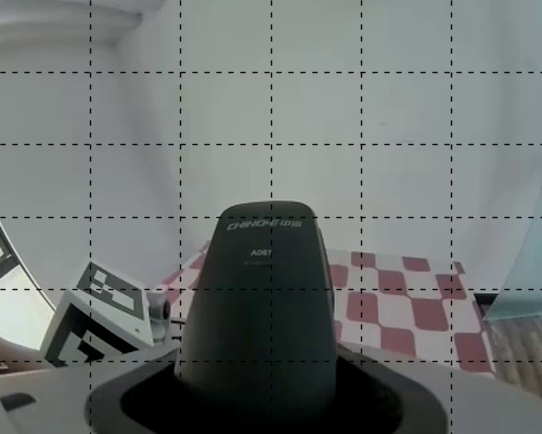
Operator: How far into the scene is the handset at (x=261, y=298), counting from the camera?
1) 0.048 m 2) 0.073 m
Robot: 2) 0.073 m
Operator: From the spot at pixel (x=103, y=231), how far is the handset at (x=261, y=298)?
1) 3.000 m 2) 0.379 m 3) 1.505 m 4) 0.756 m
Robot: 3) 1.505 m
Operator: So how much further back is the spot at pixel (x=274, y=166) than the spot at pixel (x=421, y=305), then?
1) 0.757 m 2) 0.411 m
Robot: 1) 0.757 m
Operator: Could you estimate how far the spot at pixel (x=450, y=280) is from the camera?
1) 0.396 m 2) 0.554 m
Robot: 1) 0.396 m
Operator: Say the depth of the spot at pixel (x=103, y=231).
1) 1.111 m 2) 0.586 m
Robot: 1) 1.111 m
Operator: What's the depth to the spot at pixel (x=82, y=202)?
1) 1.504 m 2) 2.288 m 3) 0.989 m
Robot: 3) 0.989 m
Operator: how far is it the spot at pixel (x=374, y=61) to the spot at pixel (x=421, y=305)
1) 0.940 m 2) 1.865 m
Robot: 1) 0.940 m
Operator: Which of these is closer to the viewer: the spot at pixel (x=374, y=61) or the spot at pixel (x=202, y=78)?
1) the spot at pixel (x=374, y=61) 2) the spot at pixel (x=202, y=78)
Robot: 1) the spot at pixel (x=374, y=61)
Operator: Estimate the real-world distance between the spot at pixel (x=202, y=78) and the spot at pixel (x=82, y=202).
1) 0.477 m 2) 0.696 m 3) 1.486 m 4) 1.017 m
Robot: 4) 1.017 m
